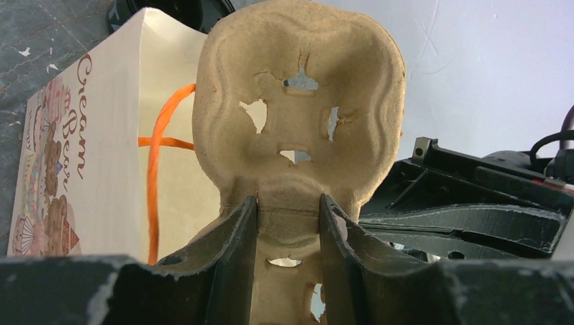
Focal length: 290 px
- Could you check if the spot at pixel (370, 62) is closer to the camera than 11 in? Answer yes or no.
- yes
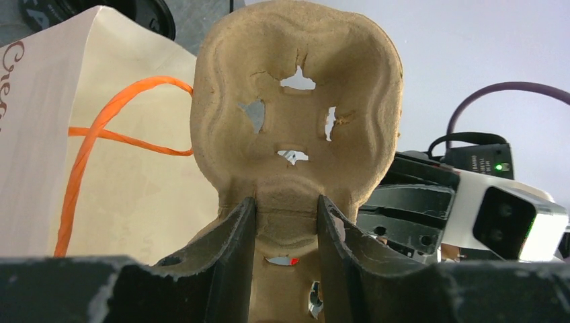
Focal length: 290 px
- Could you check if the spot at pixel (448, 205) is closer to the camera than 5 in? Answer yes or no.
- no
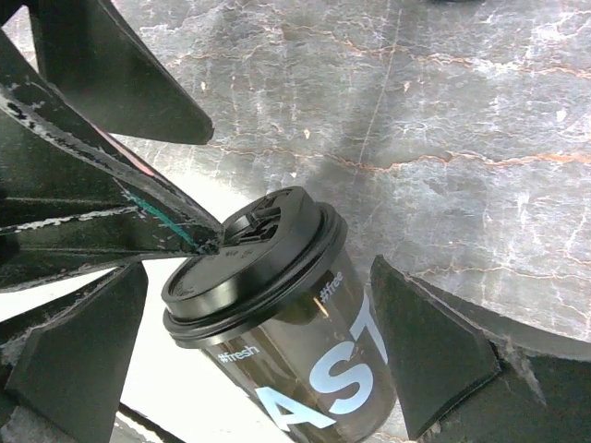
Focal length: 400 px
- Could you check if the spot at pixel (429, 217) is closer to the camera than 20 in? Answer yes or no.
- yes
